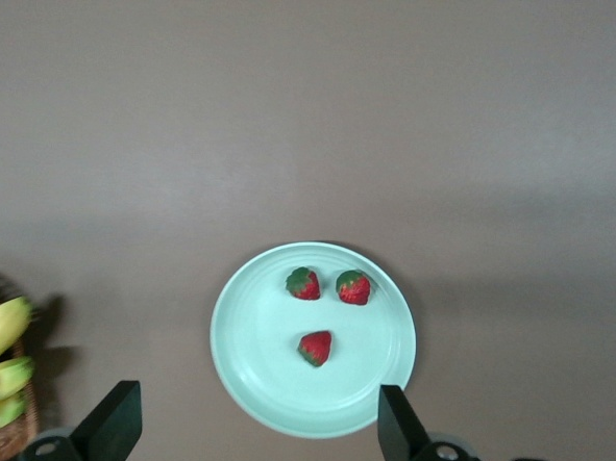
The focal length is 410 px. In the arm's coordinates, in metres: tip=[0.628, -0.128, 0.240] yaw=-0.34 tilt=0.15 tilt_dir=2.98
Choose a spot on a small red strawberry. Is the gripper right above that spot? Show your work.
Small red strawberry: pixel (301, 281)
Going straight down, the gripper lands at: (310, 292)
Offset right in the image: about -0.008 m
Offset up in the image: about 0.010 m
Image right, in the arm's axes = (cos(yaw), sin(yaw)) = (cos(-0.34), sin(-0.34)) = (0.943, -0.333)
Image up, in the arm's axes = (-sin(yaw), cos(yaw)) = (0.333, 0.943)
Move = offset right * image right + offset up * image up = -0.008 * (0.943, -0.333) + 0.010 * (0.333, 0.943) = (-0.004, 0.012) m
Target = tip + move = (0.628, -0.128) + (-0.004, 0.012) = (0.624, -0.116) m
Distance to move = sqrt((-0.004)^2 + 0.012^2) = 0.013 m
Lined up (within 0.02 m)? 0.013 < 0.02, so yes
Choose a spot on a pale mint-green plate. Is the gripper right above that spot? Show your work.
Pale mint-green plate: pixel (299, 400)
Going straight down, the gripper lands at: (310, 292)
Offset right in the image: about -0.015 m
Offset up in the image: about -0.122 m
Image right, in the arm's axes = (cos(yaw), sin(yaw)) = (cos(-0.34), sin(-0.34)) = (0.943, -0.333)
Image up, in the arm's axes = (-sin(yaw), cos(yaw)) = (0.333, 0.943)
Move = offset right * image right + offset up * image up = -0.015 * (0.943, -0.333) + (-0.122) * (0.333, 0.943) = (-0.055, -0.110) m
Target = tip + move = (0.628, -0.128) + (-0.055, -0.110) = (0.573, -0.238) m
Distance to move = sqrt((-0.055)^2 + (-0.110)^2) = 0.123 m
Lined up (within 0.02 m)? 0.123 >= 0.02, so no
